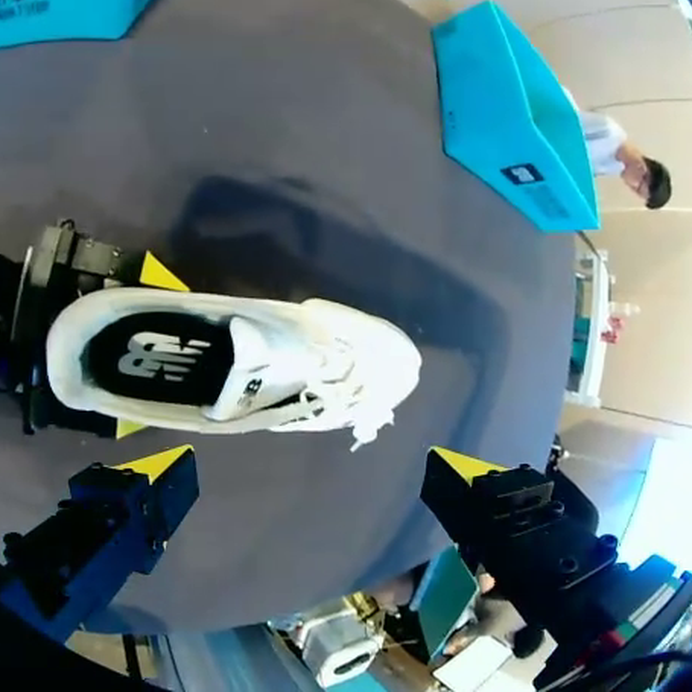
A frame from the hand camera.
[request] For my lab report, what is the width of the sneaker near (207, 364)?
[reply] 7 centimetres
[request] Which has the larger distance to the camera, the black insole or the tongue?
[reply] the black insole
